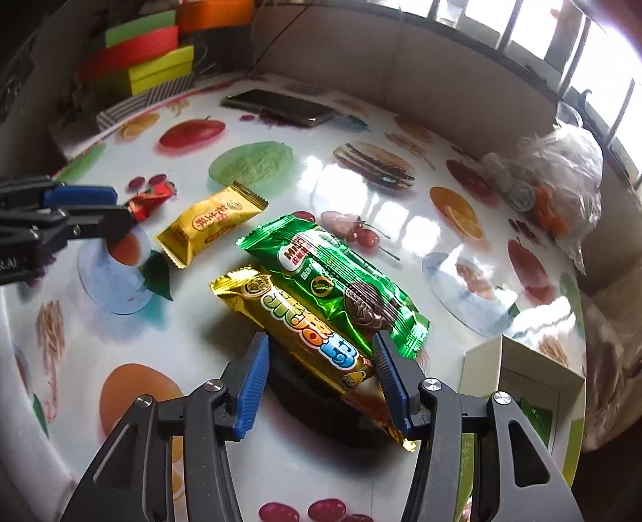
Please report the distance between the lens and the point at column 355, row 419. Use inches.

4.5 in.

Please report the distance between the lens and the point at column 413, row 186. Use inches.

9.4 in.

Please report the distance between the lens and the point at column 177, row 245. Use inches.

5.4 in.

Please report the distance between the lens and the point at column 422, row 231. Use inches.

7.9 in.

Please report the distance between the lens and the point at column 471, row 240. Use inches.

8.3 in.

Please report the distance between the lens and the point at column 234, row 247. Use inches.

6.3 in.

